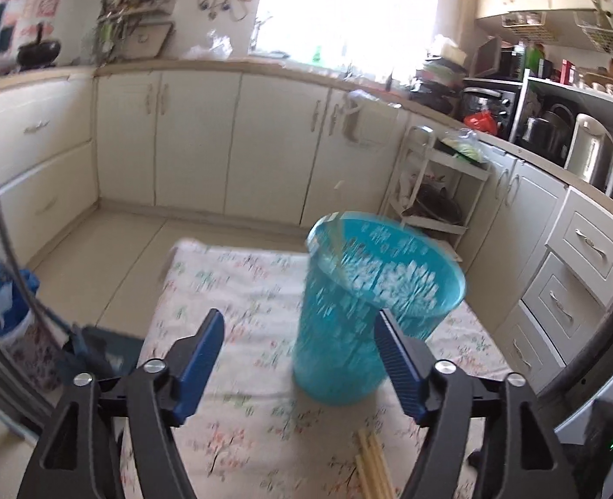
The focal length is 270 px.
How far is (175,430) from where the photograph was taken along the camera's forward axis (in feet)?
0.58

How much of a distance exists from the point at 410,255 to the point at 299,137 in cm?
95.8

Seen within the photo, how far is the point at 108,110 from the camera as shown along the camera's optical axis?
87.7cm

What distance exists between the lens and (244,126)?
102.7 centimetres

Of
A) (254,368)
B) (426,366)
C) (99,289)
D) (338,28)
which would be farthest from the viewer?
(338,28)

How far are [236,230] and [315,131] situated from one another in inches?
24.02

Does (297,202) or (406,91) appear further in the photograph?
(406,91)

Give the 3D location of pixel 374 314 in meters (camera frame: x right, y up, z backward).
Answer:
(0.042, -0.040, -0.159)

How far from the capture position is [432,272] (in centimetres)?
23.2

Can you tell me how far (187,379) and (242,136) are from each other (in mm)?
1137

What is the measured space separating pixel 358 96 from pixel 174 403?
1066mm

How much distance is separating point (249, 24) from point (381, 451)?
72.89 inches

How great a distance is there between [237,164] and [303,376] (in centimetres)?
105.3

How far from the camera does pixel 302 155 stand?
1115mm

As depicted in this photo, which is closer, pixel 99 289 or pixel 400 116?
pixel 99 289

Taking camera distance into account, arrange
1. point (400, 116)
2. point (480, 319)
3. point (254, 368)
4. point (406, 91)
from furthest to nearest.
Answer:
point (406, 91) → point (400, 116) → point (480, 319) → point (254, 368)

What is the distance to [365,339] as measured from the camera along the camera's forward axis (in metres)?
0.17

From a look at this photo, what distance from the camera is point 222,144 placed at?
106.2cm

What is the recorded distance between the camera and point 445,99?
1.25 meters

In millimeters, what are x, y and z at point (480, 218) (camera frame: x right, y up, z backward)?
(788, 133, -1015)

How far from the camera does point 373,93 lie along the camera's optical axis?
959 mm

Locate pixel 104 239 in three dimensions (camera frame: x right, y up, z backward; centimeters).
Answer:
(-94.1, 4.3, -98.6)

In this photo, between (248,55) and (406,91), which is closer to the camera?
(248,55)
